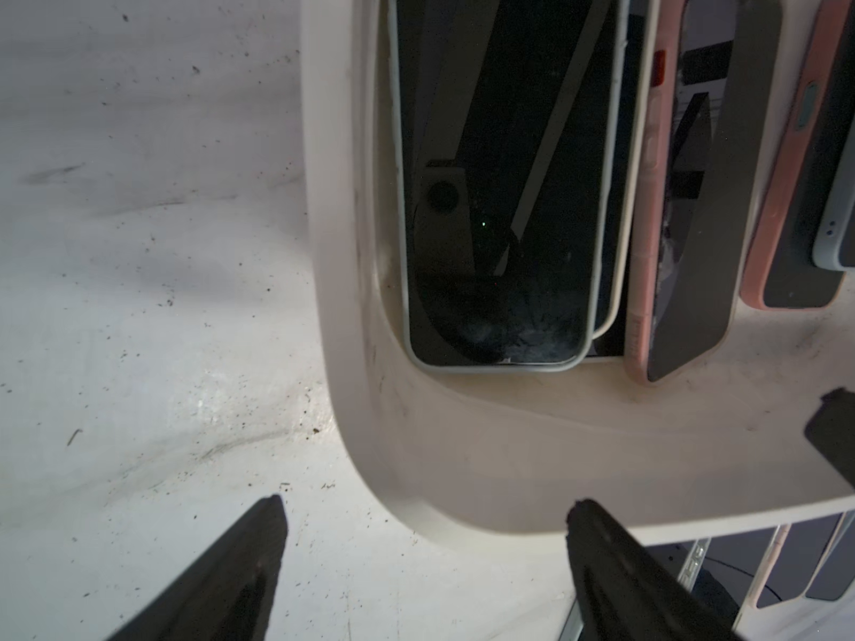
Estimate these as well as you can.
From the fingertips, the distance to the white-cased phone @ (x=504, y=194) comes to 10.2 cm.
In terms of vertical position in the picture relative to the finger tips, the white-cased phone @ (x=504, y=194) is further up.
